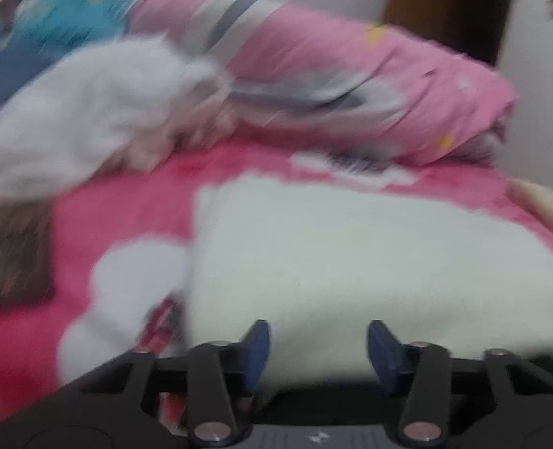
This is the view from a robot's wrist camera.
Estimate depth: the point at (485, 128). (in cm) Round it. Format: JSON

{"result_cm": 89}

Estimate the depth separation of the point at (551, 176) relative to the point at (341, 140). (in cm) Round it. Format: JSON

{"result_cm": 75}

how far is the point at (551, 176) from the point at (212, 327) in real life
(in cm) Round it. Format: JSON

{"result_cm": 194}

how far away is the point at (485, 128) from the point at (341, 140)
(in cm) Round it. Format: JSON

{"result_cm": 53}

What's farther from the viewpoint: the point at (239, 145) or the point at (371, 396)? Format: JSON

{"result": "point at (239, 145)"}

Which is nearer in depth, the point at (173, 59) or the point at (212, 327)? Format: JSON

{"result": "point at (212, 327)"}

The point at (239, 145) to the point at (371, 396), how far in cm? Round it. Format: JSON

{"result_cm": 53}

